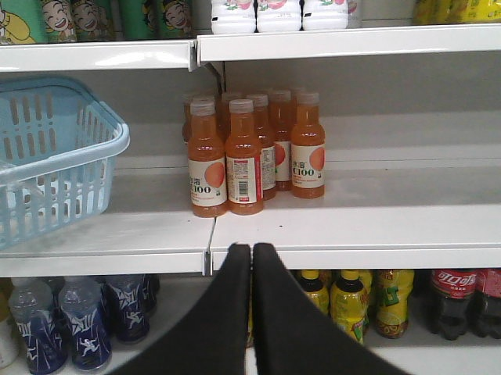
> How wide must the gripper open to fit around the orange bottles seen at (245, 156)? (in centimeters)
~5.9 centimeters
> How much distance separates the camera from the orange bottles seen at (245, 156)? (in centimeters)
~64.4 centimeters
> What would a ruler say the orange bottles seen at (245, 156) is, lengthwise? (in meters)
~0.197 meters
